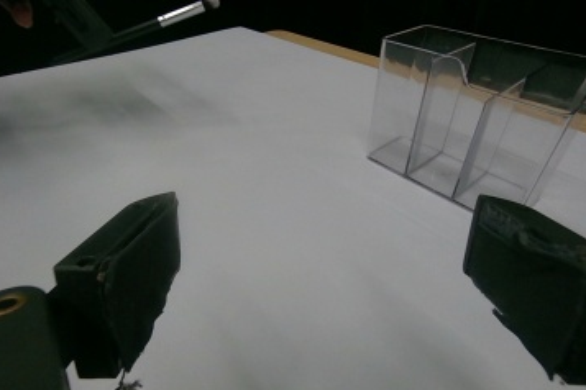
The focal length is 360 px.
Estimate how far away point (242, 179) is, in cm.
29.5
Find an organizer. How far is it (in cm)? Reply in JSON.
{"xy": [481, 99], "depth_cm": 21.9}
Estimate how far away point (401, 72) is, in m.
0.253
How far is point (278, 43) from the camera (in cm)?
59.4
